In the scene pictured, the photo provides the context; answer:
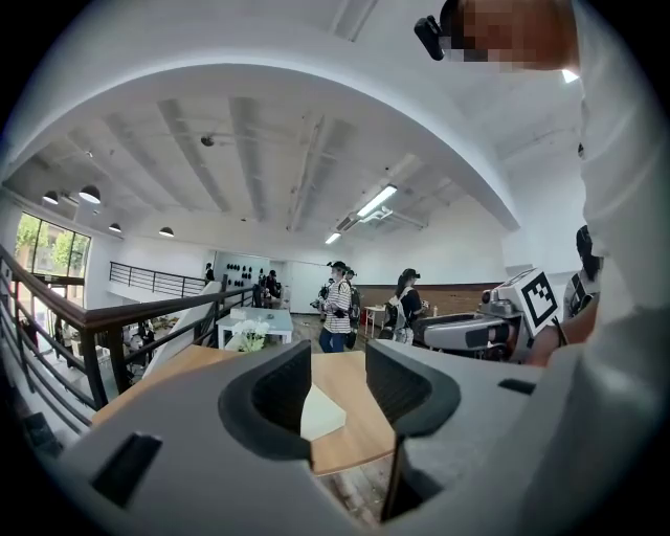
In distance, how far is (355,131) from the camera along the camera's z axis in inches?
78.17

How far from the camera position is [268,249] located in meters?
5.959

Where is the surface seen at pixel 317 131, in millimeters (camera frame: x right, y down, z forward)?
(-281, -1938, 1886)

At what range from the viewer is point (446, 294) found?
2.943 meters

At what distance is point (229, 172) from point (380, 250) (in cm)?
500.1

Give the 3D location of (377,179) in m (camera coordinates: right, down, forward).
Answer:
(0.843, -1.783, 3.023)

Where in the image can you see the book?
(321, 412)

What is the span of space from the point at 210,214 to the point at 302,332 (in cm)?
578.4

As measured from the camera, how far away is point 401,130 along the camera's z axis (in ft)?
2.495

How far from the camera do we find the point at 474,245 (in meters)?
2.403

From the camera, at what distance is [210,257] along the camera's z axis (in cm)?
569.6

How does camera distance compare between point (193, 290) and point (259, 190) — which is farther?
point (193, 290)

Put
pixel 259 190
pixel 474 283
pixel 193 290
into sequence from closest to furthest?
1. pixel 474 283
2. pixel 259 190
3. pixel 193 290

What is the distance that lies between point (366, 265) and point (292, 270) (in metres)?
2.897

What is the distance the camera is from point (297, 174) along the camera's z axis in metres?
3.241

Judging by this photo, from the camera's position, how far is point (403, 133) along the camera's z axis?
0.780 m

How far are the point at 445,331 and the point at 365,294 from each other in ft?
19.471
